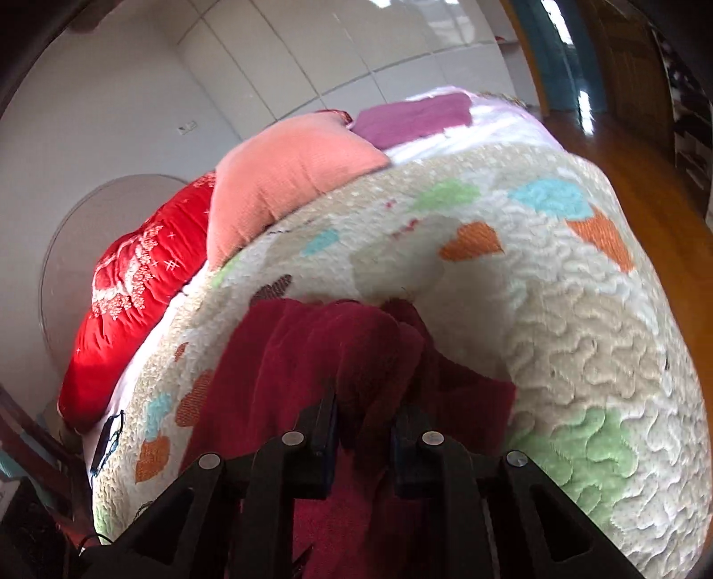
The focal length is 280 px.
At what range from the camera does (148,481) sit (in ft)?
0.793

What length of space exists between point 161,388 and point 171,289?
1.113ft

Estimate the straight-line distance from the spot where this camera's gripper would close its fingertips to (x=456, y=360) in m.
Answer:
0.082

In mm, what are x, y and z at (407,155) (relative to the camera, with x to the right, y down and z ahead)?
(96, -312, 461)

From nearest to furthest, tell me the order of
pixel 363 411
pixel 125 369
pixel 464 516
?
pixel 464 516 → pixel 363 411 → pixel 125 369

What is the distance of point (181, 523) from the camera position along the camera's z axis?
0.144 ft

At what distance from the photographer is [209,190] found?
660 millimetres

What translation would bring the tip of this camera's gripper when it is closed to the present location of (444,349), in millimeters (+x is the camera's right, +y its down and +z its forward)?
(60, -14, 57)

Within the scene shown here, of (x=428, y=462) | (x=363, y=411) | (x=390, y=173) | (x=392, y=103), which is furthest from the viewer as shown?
(x=392, y=103)

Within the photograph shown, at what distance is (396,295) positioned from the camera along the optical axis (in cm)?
24.3

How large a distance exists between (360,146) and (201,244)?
0.490 metres

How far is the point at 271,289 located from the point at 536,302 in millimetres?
319

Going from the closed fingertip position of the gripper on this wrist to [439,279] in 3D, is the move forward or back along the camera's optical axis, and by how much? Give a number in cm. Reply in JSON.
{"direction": "forward", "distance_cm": 9.9}

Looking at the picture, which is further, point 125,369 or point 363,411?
point 125,369

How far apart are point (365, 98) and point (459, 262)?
1876 mm

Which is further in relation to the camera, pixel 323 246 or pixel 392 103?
pixel 392 103

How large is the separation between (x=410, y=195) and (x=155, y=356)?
560 mm

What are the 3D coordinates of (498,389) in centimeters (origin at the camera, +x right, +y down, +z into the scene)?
(7.8, 3.9, 13.4)

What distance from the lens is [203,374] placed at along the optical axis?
0.329 m

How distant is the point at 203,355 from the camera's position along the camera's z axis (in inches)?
14.11

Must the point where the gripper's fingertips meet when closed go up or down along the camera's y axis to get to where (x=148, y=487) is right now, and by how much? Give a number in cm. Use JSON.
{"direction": "down", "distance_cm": 19.0}

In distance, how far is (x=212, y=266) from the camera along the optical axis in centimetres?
51.2

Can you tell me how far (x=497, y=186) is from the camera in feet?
0.867

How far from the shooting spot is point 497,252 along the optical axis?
21.2 cm

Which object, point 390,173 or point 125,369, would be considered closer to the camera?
point 390,173

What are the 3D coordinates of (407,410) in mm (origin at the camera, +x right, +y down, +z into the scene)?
(17, 32, 90)

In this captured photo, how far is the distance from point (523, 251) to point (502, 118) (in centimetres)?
46.8
